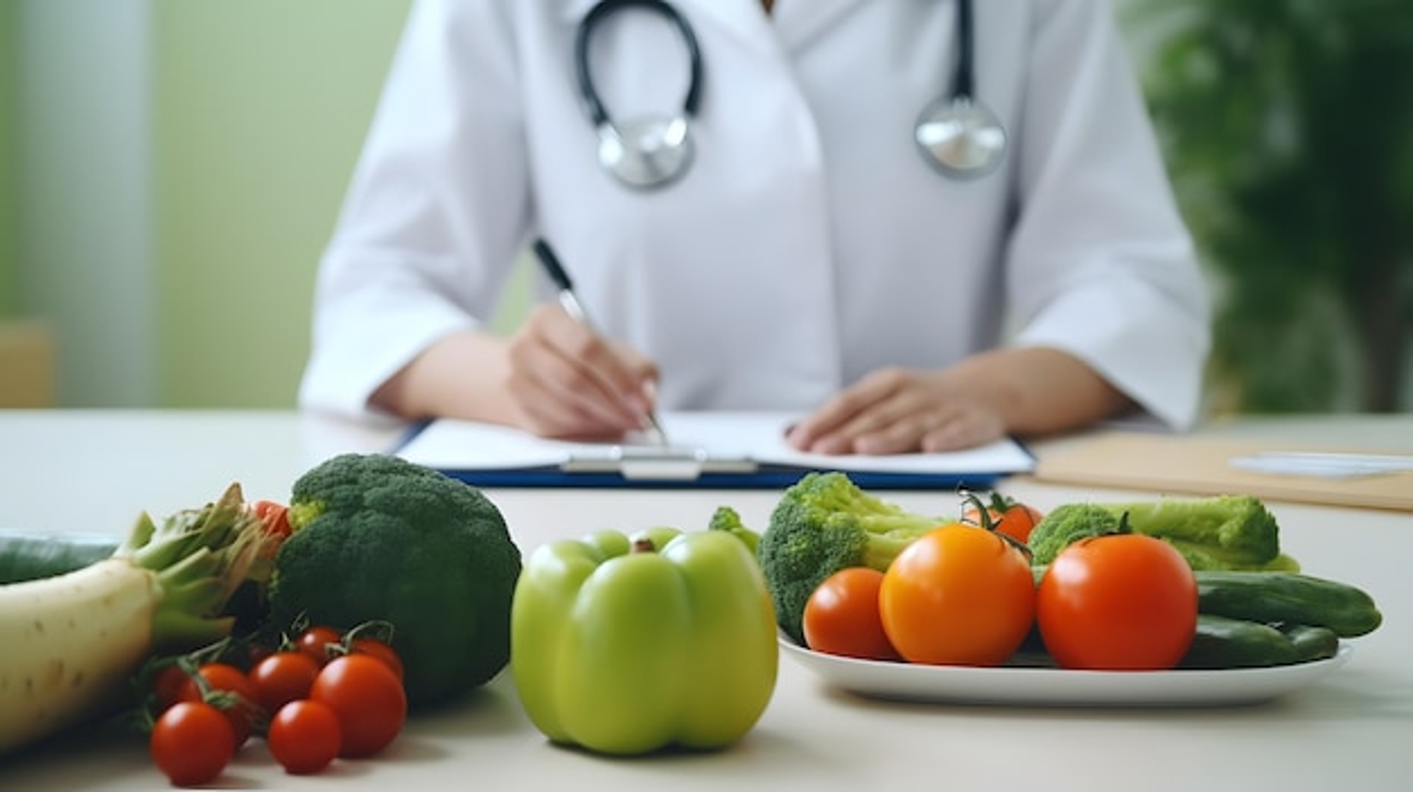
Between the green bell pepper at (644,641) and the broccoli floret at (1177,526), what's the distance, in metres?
Around 0.242 m.

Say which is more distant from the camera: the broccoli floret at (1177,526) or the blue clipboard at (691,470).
I'd go with the blue clipboard.

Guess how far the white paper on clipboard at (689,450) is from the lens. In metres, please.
Around 1.522 m.

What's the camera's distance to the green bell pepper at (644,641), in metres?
Around 0.908 m.

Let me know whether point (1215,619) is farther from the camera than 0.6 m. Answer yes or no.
Yes

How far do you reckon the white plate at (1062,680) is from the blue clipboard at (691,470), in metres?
Roughly 0.541 m in a straight line.

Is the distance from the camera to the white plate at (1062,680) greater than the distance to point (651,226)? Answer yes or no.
No

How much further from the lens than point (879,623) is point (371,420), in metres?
Around 0.822 m, I think.

